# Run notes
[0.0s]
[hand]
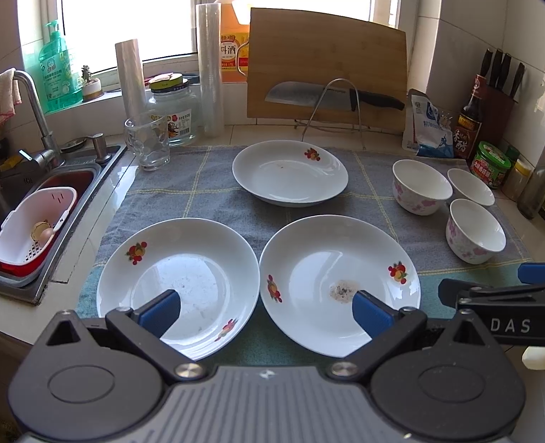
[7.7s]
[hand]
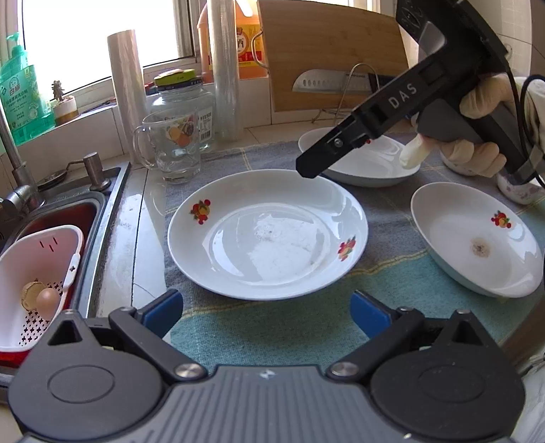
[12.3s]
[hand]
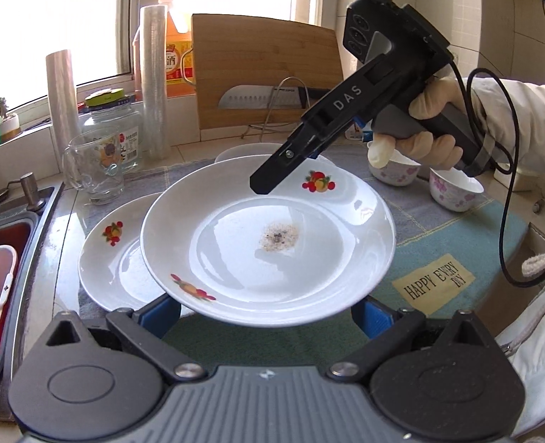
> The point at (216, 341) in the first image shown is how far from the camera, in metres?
0.216
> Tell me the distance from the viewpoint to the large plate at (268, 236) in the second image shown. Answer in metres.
0.249
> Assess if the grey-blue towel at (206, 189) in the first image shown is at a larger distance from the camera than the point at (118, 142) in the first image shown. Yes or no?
no
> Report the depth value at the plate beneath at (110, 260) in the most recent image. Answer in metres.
0.222
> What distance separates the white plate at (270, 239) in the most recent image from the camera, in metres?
0.196
